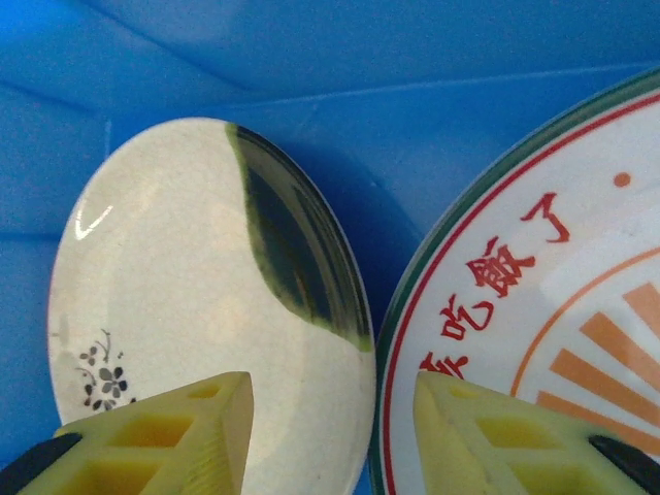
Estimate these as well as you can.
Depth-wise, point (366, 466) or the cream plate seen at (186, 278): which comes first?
point (366, 466)
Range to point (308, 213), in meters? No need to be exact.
~0.11 m
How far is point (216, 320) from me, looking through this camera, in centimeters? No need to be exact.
~14 cm
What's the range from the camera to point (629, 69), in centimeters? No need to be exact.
~10 cm
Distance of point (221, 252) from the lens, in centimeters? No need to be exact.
~14 cm
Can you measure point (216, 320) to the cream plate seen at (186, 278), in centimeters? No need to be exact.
~2 cm
